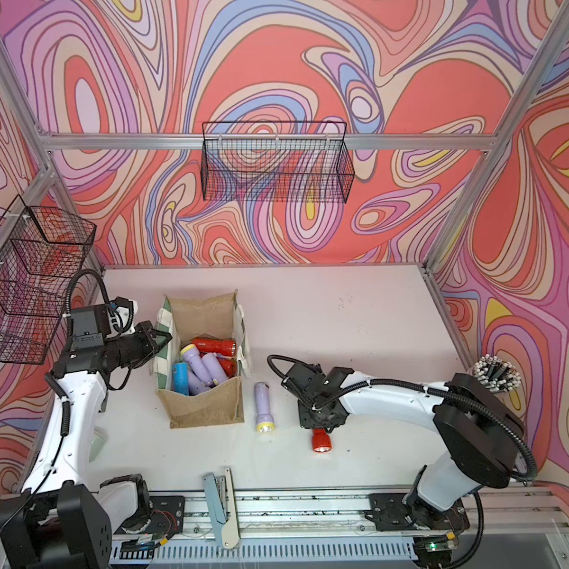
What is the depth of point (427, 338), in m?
1.044
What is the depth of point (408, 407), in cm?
51.4
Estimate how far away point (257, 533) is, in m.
0.738
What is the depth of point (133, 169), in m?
0.985
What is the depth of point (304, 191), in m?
1.050
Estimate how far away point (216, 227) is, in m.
1.141
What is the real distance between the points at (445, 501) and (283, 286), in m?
0.797
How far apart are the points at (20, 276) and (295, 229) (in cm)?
79.2
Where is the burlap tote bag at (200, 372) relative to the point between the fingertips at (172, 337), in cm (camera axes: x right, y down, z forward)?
5.1, 10.1, 10.2
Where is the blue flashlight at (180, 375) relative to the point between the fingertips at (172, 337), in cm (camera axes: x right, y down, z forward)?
0.6, 10.1, 6.1
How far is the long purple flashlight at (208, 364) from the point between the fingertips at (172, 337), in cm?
14.2
